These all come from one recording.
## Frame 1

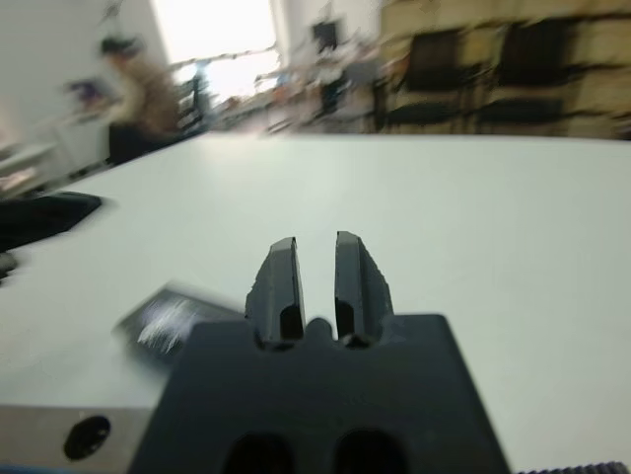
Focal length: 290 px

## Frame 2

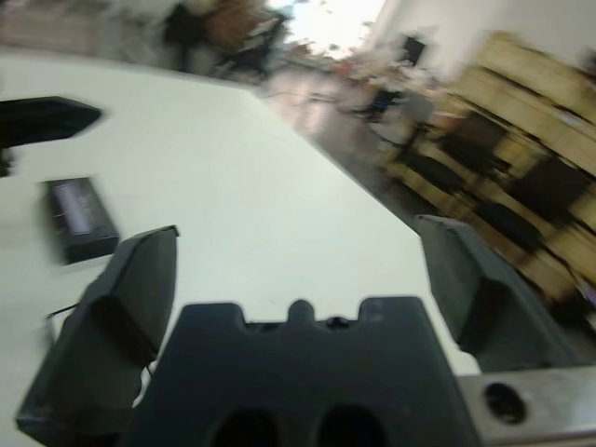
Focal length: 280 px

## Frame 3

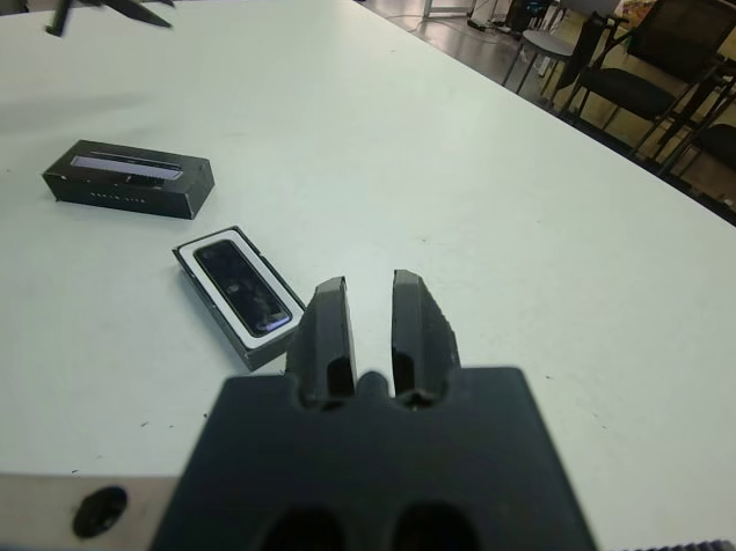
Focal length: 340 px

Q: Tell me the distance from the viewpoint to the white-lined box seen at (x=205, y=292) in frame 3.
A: 233 mm
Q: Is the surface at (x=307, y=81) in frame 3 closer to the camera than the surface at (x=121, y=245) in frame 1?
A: no
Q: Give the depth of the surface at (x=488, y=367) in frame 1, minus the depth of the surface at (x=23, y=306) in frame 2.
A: -48 mm
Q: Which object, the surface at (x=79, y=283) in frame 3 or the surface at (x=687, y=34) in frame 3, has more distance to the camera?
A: the surface at (x=687, y=34) in frame 3
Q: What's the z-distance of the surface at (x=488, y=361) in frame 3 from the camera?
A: 251 mm
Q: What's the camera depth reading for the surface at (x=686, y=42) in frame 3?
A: 1707 mm
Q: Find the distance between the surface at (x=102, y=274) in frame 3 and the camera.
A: 257 mm
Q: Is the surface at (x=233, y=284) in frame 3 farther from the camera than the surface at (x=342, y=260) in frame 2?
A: no
